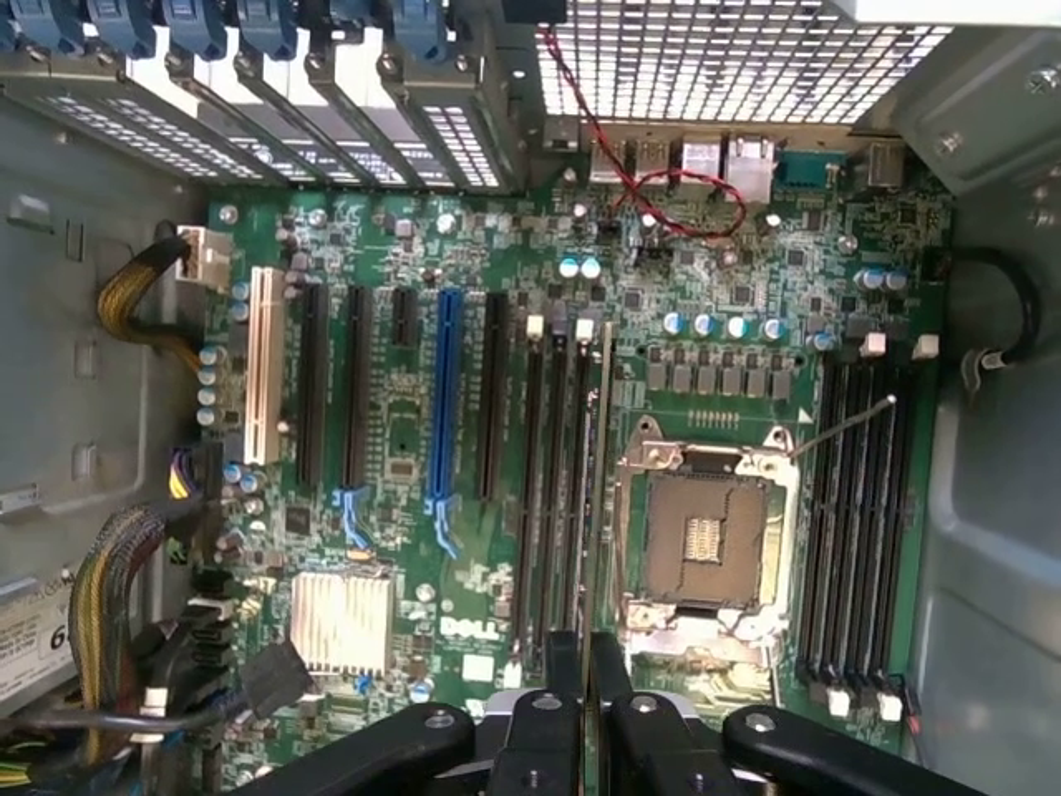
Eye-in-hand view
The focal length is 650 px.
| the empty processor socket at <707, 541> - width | 2.0 inches |
